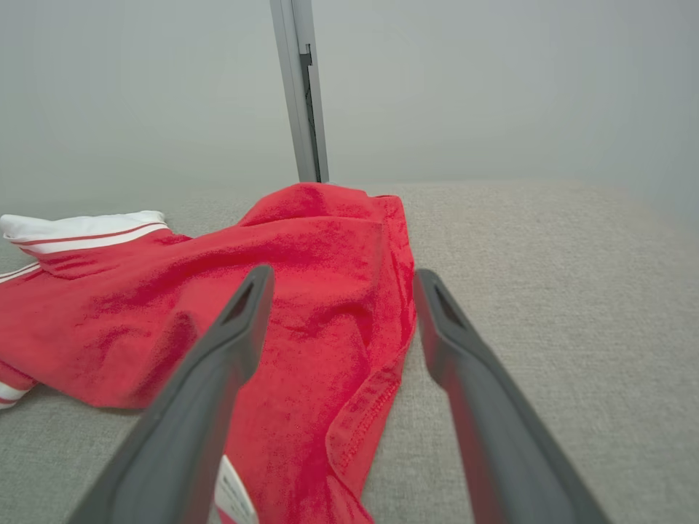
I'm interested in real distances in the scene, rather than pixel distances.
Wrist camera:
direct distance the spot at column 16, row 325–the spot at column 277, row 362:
17 cm
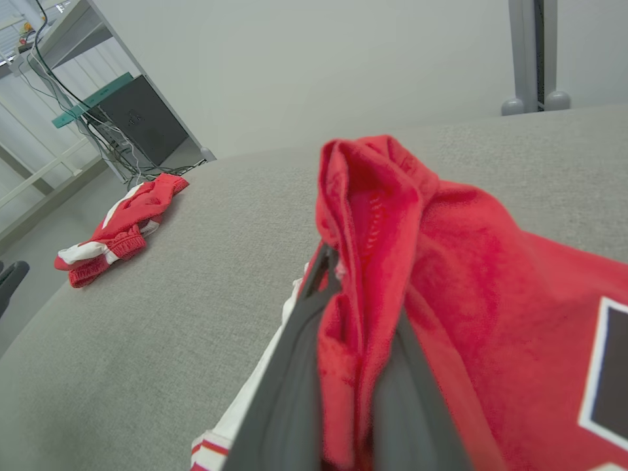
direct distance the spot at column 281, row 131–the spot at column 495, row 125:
68 cm
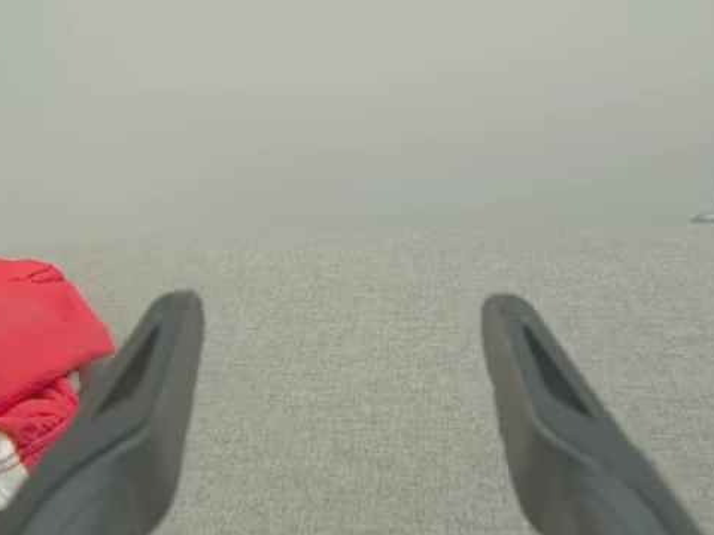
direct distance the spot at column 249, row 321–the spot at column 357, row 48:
40 cm
